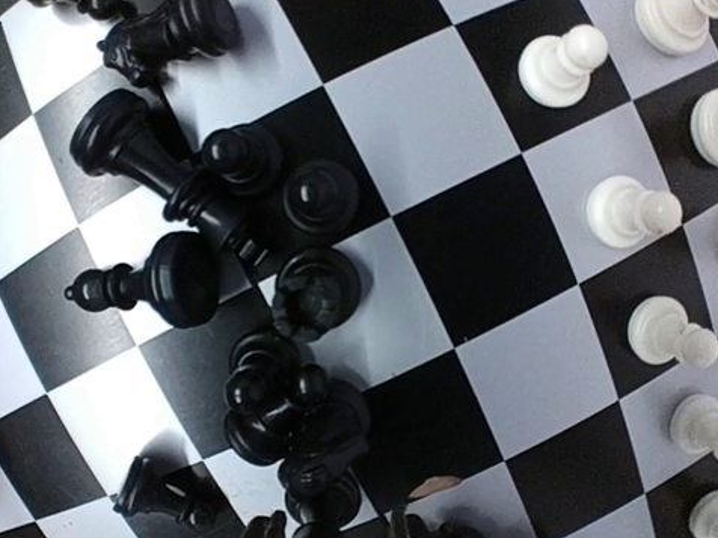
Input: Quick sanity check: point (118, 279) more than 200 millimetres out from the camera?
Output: No
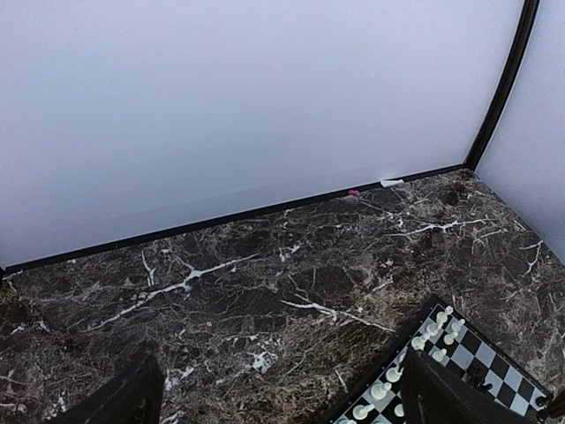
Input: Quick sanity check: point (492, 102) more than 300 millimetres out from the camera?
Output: Yes
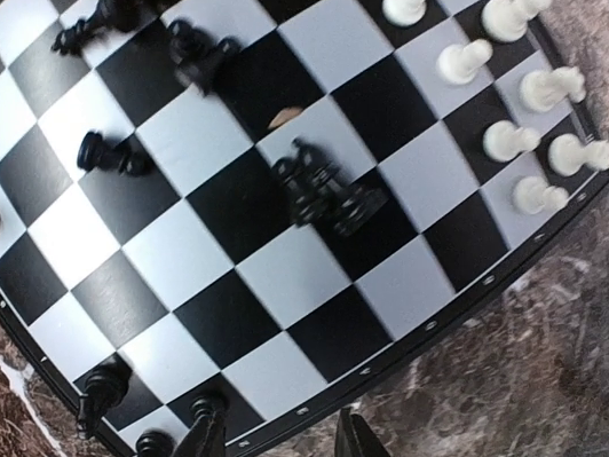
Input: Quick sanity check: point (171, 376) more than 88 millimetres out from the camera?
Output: Yes
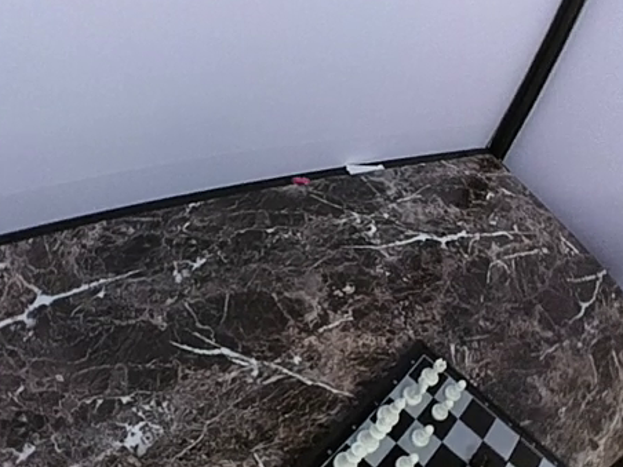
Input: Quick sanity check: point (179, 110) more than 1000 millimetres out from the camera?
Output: No
